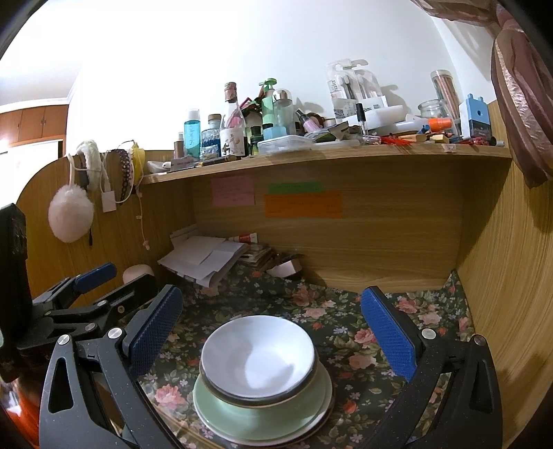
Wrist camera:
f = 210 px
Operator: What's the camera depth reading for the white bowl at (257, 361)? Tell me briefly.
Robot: Relative to the camera, the white bowl at (257, 361) sits at a depth of 26.7 cm.
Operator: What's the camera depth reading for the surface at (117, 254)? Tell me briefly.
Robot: Relative to the camera, the surface at (117, 254) sits at a depth of 42.0 cm.
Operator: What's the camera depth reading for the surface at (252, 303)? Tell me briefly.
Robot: Relative to the camera, the surface at (252, 303) sits at a depth of 51.3 cm.
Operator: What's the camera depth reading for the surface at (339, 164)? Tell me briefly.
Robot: Relative to the camera, the surface at (339, 164) sits at a depth of 46.6 cm.
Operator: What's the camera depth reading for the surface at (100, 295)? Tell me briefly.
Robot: Relative to the camera, the surface at (100, 295) sits at a depth of 36.5 cm.
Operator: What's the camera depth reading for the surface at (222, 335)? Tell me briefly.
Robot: Relative to the camera, the surface at (222, 335) sits at a depth of 28.1 cm.
